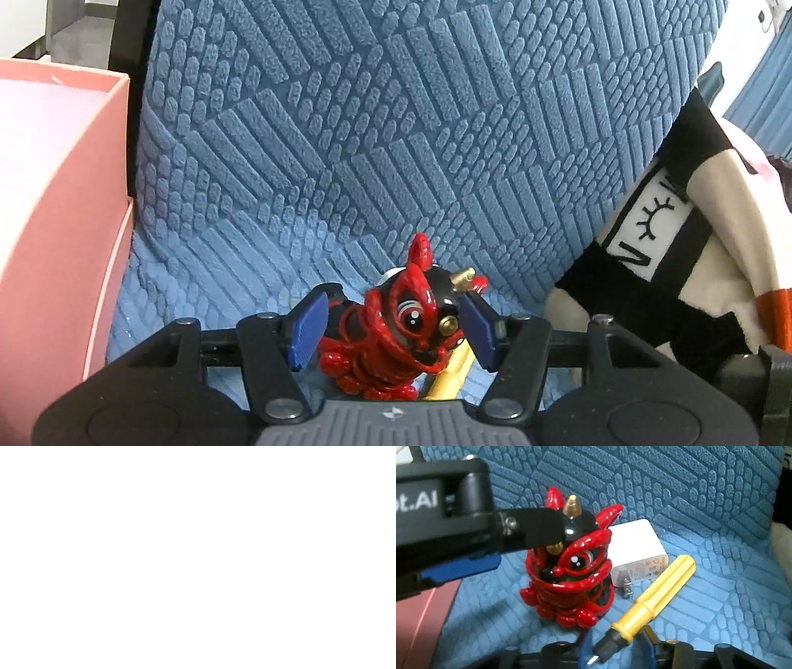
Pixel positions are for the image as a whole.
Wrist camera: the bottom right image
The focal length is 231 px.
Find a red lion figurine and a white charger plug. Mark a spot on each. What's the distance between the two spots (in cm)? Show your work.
Red lion figurine: pixel (570, 579), depth ≈ 14.7 cm
White charger plug: pixel (639, 553), depth ≈ 19.9 cm
Difference across the image ≈ 5.4 cm
Depth difference = 19.9 − 14.7 = 5.2 cm
Total distance = √(difference across the image² + depth difference²) = √(5.4² + 5.2²) = 7.5 cm
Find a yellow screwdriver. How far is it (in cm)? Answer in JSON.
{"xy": [652, 597], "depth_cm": 18.5}
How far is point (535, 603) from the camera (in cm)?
17.5
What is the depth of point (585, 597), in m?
0.17
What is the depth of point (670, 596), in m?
0.19
